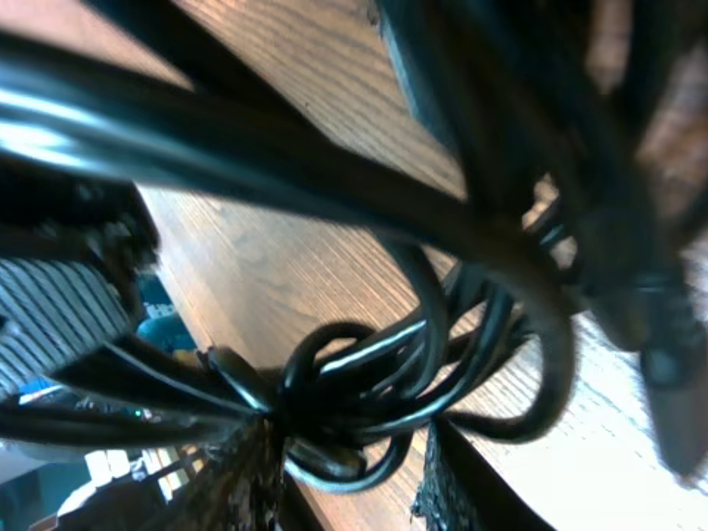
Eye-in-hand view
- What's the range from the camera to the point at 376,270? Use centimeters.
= 20.7
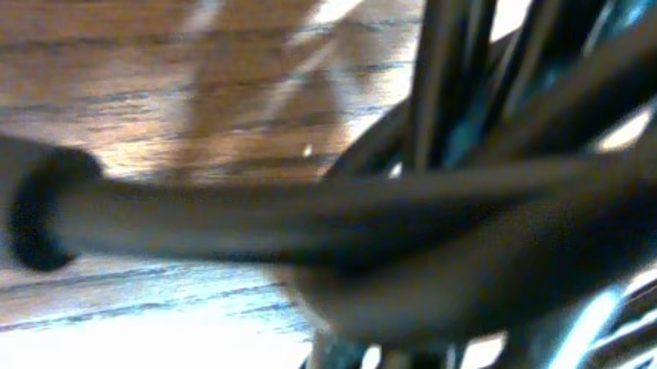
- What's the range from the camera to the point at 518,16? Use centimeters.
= 6.7
